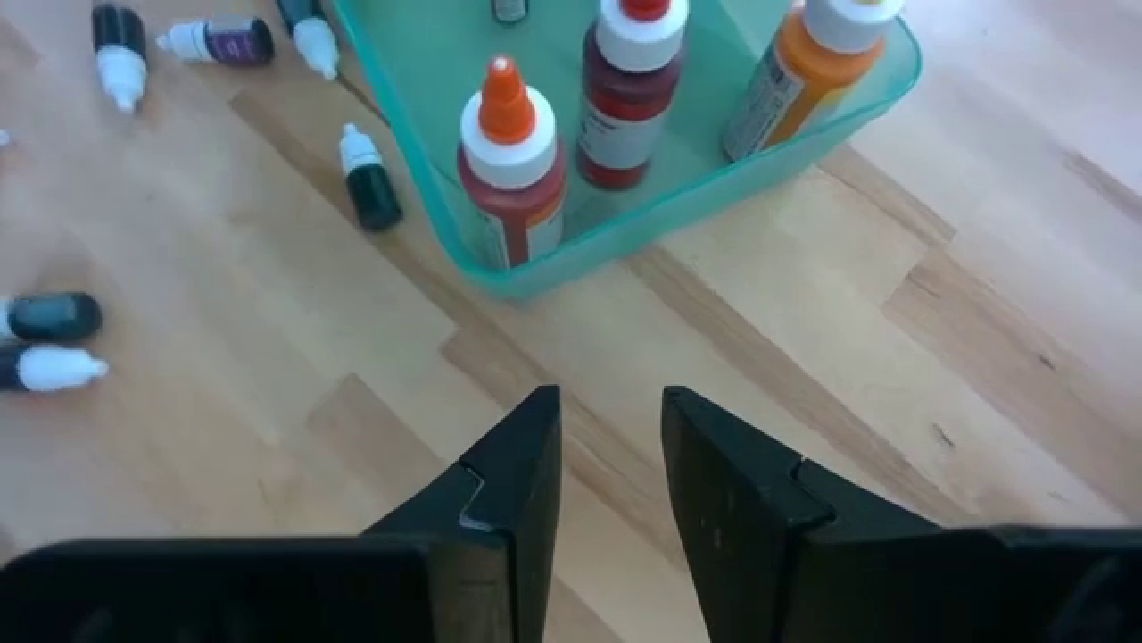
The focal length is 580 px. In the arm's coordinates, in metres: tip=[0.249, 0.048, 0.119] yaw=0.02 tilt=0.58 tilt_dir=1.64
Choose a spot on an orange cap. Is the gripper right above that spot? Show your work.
Orange cap: pixel (505, 106)
Going straight down, the gripper lands at: (602, 437)
Gap right in the image ≈ -0.028 m
Gap up in the image ≈ 0.082 m
Image right, in the arm's axes = (cos(yaw), sin(yaw)) = (cos(0.02), sin(0.02)) = (1.000, 0.020)
Image up, in the arm's axes = (-sin(yaw), cos(yaw)) = (-0.020, 1.000)
Move = gap right * image right + gap up * image up = -0.028 * (1.000, 0.020) + 0.082 * (-0.020, 1.000) = (-0.030, 0.081) m
Goal = tip + move = (0.249, 0.048) + (-0.030, 0.081) = (0.219, 0.129) m
Distance to move = sqrt((-0.030)^2 + 0.081^2) = 0.086 m
Lined up (within 0.02 m)? 0.086 >= 0.02, so no
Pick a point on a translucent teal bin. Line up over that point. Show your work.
Translucent teal bin: pixel (425, 41)
Going straight down, the gripper lands at: (602, 437)
Gap right in the image ≈ -0.084 m
Gap up in the image ≈ 0.186 m
Image right, in the arm's axes = (cos(yaw), sin(yaw)) = (cos(0.02), sin(0.02)) = (1.000, 0.020)
Image up, in the arm's axes = (-sin(yaw), cos(yaw)) = (-0.020, 1.000)
Move = gap right * image right + gap up * image up = -0.084 * (1.000, 0.020) + 0.186 * (-0.020, 1.000) = (-0.088, 0.184) m
Goal = tip + move = (0.249, 0.048) + (-0.088, 0.184) = (0.161, 0.232) m
Distance to move = sqrt((-0.088)^2 + 0.184^2) = 0.204 m
Lined up to begin with (within 0.02 m)? 0.204 >= 0.02, so no
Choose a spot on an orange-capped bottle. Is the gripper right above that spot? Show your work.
Orange-capped bottle: pixel (827, 47)
Going straight down, the gripper lands at: (602, 437)
Gap right in the image ≈ 0.073 m
Gap up in the image ≈ 0.125 m
Image right, in the arm's axes = (cos(yaw), sin(yaw)) = (cos(0.02), sin(0.02)) = (1.000, 0.020)
Image up, in the arm's axes = (-sin(yaw), cos(yaw)) = (-0.020, 1.000)
Move = gap right * image right + gap up * image up = 0.073 * (1.000, 0.020) + 0.125 * (-0.020, 1.000) = (0.070, 0.126) m
Goal = tip + move = (0.249, 0.048) + (0.070, 0.126) = (0.319, 0.174) m
Distance to move = sqrt(0.070^2 + 0.126^2) = 0.144 m
Lined up (within 0.02 m)? 0.144 >= 0.02, so no
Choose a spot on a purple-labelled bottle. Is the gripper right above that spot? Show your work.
Purple-labelled bottle: pixel (232, 41)
Going straight down, the gripper lands at: (602, 437)
Gap right in the image ≈ -0.165 m
Gap up in the image ≈ 0.171 m
Image right, in the arm's axes = (cos(yaw), sin(yaw)) = (cos(0.02), sin(0.02)) = (1.000, 0.020)
Image up, in the arm's axes = (-sin(yaw), cos(yaw)) = (-0.020, 1.000)
Move = gap right * image right + gap up * image up = -0.165 * (1.000, 0.020) + 0.171 * (-0.020, 1.000) = (-0.168, 0.168) m
Goal = tip + move = (0.249, 0.048) + (-0.168, 0.168) = (0.081, 0.216) m
Distance to move = sqrt((-0.168)^2 + 0.168^2) = 0.238 m
Lined up (within 0.02 m)? 0.238 >= 0.02, so no
